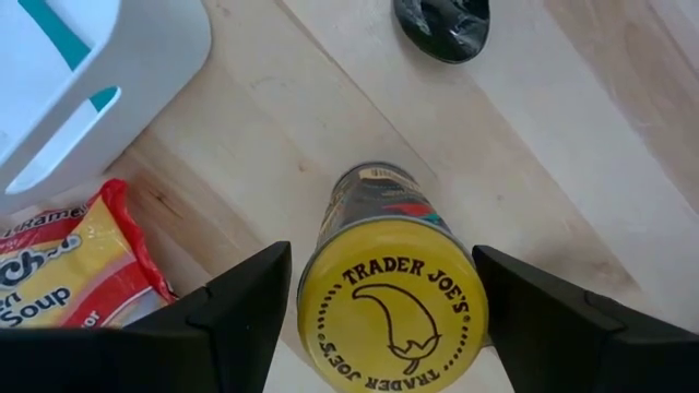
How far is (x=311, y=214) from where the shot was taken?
0.193m

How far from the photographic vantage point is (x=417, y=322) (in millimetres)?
84

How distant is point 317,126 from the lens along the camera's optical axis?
7.12 inches

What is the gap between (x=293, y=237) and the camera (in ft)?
0.645

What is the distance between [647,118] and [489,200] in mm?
85

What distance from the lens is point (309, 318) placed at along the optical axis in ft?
0.278

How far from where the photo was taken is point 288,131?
7.18 inches

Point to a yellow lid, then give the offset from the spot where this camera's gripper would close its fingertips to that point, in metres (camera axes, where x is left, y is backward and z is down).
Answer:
[392,311], offset (0.000, 0.026, 0.009)

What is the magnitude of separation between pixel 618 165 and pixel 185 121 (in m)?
0.224

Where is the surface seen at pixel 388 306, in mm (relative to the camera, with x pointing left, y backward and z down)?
(-9, -83, 26)

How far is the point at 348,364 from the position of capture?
8.7cm

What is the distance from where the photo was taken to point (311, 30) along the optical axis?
0.556 ft

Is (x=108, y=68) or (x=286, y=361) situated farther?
(x=286, y=361)

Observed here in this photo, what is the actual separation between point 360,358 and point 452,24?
0.132 metres

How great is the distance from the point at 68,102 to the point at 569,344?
0.466 feet

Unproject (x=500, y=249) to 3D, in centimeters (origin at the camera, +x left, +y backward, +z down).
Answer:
(-8.3, -19.4, 2.9)

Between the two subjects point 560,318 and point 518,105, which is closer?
point 560,318
